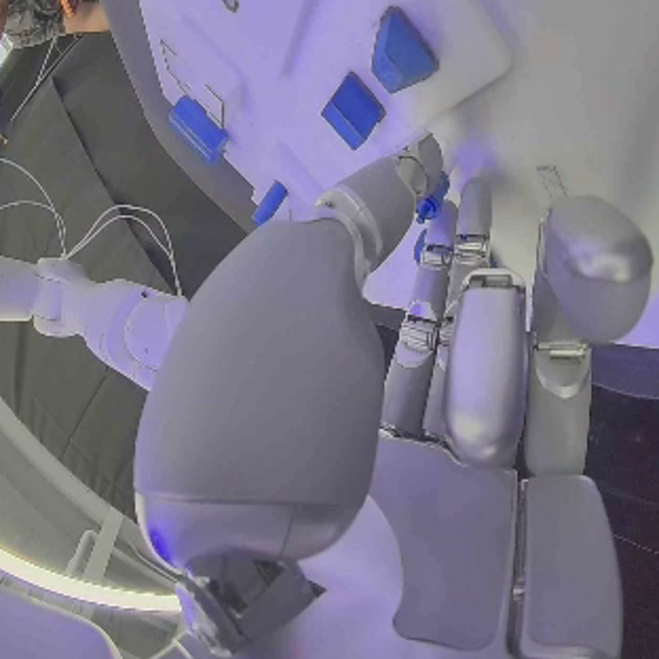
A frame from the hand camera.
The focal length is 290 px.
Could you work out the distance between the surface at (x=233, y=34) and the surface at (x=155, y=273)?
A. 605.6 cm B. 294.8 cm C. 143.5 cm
C.

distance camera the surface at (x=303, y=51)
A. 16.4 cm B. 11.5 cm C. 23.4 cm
B.

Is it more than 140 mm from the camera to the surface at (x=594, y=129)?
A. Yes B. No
B.

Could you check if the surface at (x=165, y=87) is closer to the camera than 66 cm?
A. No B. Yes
B.

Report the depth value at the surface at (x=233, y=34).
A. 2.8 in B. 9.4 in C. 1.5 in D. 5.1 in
D.

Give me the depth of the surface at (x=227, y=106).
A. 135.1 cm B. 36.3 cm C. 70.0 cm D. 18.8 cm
D.

